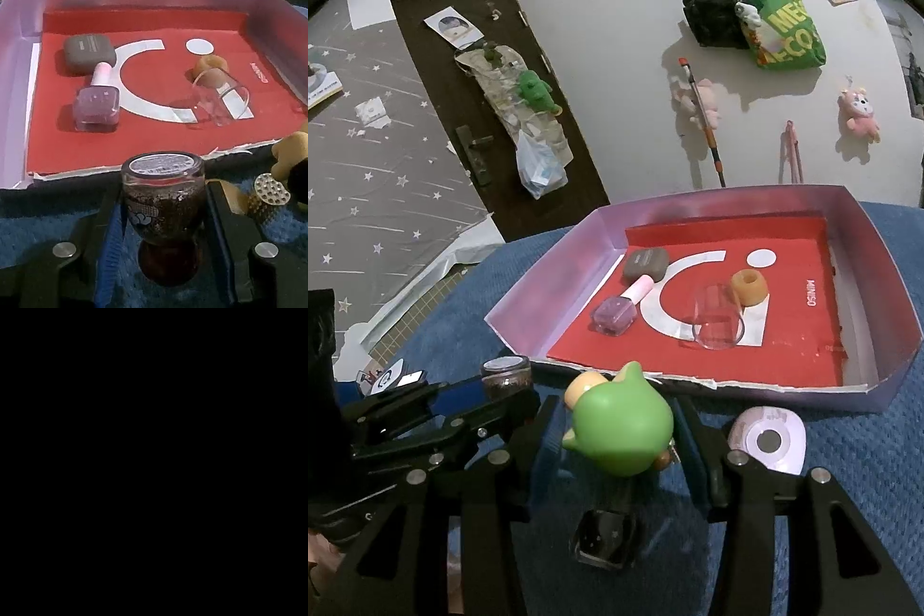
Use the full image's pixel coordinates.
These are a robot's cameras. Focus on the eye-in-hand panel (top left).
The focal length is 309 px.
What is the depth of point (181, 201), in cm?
10.4
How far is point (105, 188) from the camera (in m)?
0.196
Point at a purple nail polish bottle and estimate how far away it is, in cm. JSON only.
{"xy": [99, 106], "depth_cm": 22.7}
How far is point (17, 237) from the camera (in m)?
0.160
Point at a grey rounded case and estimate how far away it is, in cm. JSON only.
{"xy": [89, 51], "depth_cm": 28.6}
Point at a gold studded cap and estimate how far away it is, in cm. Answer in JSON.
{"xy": [268, 200], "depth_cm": 17.4}
